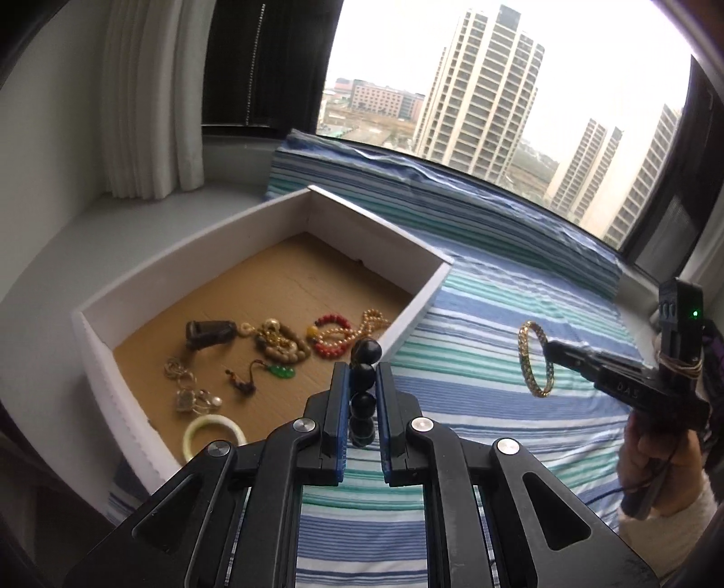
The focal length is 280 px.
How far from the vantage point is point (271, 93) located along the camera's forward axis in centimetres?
60.6

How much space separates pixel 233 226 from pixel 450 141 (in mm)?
662

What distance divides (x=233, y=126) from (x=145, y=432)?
0.844 m

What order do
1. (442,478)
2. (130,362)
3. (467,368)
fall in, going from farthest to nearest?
(467,368) → (130,362) → (442,478)

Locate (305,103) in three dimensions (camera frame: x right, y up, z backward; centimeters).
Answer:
(-14.7, 53.7, -62.2)

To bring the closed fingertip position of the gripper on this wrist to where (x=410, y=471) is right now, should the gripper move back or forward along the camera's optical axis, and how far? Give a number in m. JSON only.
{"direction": "back", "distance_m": 0.073}

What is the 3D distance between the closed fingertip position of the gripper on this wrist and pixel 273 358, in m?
0.255

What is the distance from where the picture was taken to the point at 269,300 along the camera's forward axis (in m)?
0.425

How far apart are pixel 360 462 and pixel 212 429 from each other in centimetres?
17.8

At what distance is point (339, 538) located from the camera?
215mm

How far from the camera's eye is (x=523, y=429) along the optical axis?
1.141 ft

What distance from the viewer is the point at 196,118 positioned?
506 mm

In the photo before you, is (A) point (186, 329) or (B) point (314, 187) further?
(B) point (314, 187)

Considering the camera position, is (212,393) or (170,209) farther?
(170,209)

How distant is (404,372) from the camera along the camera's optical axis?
0.389 meters

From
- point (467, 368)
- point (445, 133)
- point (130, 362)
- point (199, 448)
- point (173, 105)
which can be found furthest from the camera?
point (445, 133)

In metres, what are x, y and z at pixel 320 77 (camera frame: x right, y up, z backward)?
(-0.105, 0.600, -0.575)

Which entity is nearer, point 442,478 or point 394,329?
point 442,478

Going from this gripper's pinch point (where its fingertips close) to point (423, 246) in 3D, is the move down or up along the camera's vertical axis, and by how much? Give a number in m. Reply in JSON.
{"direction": "up", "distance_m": 0.119}

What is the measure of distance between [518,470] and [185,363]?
384 millimetres

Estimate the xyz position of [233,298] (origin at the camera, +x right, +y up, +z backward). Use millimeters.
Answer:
(-199, 0, -411)

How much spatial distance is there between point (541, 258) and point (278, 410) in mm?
791

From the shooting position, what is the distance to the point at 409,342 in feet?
1.406

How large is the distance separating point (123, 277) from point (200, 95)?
0.535 metres

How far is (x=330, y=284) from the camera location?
47.6cm

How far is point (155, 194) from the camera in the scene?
1.849 ft

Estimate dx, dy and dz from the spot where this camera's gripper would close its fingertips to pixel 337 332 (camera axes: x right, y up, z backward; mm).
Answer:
(-31, -14, -269)
